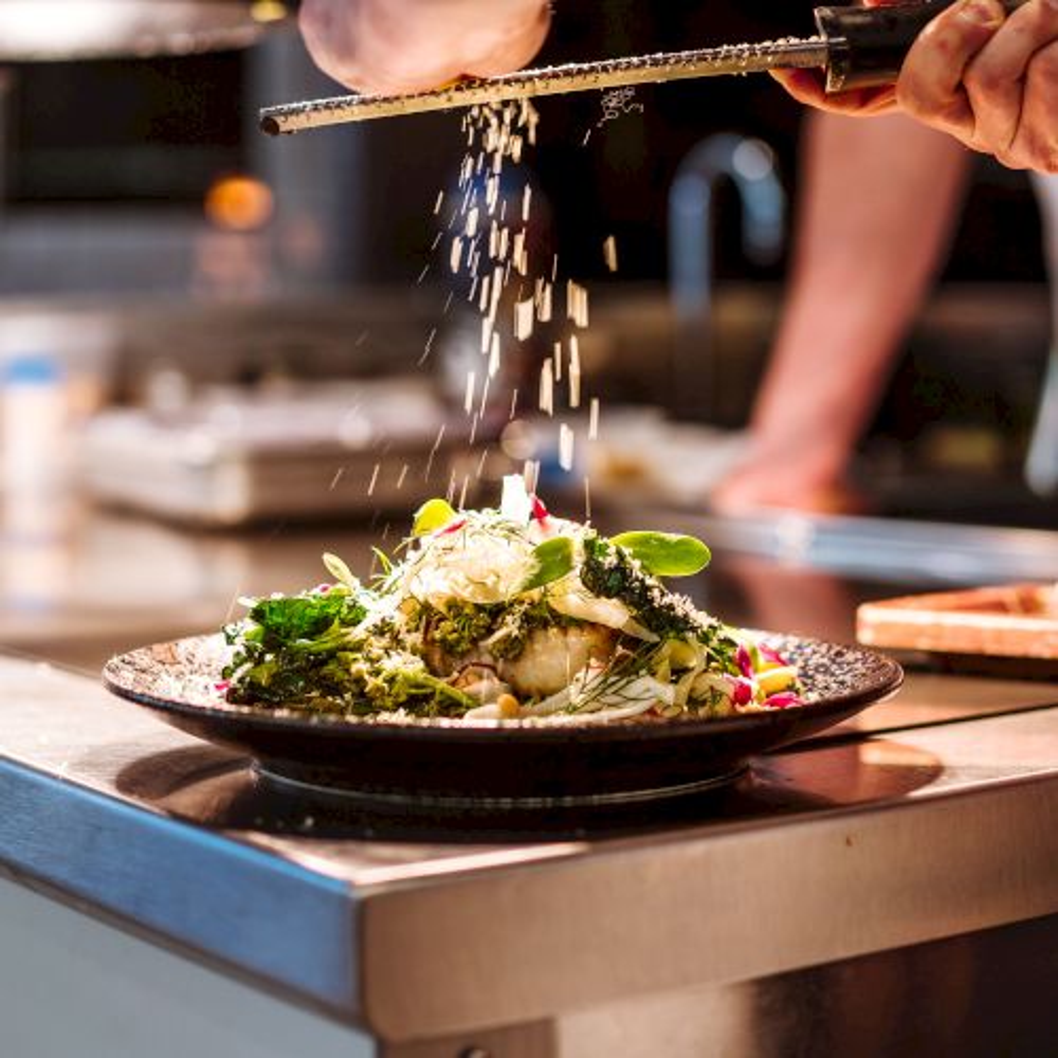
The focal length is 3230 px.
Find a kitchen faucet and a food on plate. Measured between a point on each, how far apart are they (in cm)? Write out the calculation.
Kitchen faucet: pixel (701, 254), depth: about 372.3 cm
Food on plate: pixel (506, 629), depth: about 107.5 cm
Gap across the image: about 40.6 cm
Depth gap = 372.3 - 107.5 = 264.8 cm
Total distance = sqrt(gap across the image^2 + depth gap^2) = sqrt(40.6^2 + 264.8^2) = 267.9 cm
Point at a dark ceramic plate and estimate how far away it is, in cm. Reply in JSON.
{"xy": [498, 750], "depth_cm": 101.2}
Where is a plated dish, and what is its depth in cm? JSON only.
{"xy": [561, 697], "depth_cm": 106.4}
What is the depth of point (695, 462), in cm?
227.5
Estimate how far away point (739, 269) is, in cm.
419.1
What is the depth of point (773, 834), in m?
1.030
